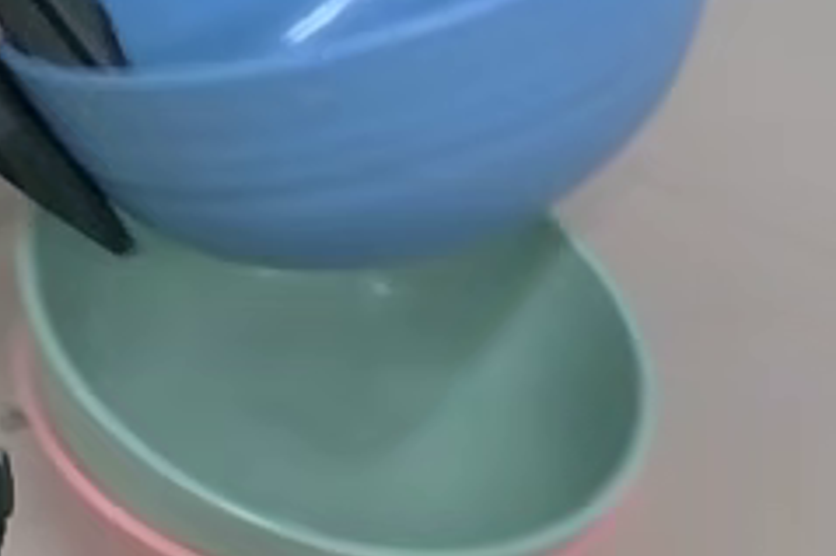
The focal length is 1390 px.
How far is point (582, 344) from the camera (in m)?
0.30
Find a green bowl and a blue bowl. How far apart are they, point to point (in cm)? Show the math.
Green bowl: at (418, 424), depth ≈ 32.1 cm
Blue bowl: at (341, 110), depth ≈ 21.7 cm
Difference across the image ≈ 5.9 cm
Depth difference = 32.1 - 21.7 = 10.4 cm
Distance = √(difference across the image² + depth difference²) = √(5.9² + 10.4²) = 12.0 cm
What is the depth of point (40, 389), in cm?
26.6
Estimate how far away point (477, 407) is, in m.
0.32
